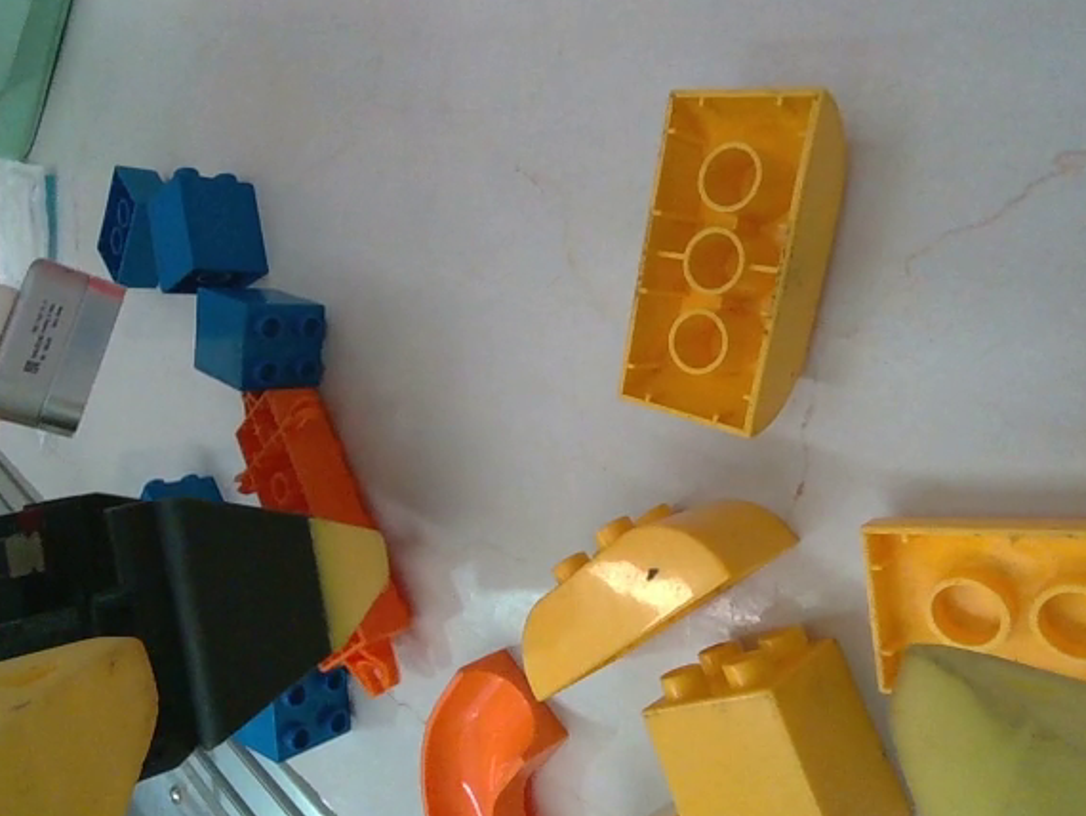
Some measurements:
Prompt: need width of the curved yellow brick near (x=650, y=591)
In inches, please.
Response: 0.8 in

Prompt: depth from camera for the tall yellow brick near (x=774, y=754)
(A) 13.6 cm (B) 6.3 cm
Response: A

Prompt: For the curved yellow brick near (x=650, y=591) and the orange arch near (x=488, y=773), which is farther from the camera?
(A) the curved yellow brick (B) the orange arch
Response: B

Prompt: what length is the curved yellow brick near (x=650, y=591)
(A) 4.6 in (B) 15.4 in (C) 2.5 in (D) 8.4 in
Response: C

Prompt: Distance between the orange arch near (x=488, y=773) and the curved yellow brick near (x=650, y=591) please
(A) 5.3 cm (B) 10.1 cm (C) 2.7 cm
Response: B

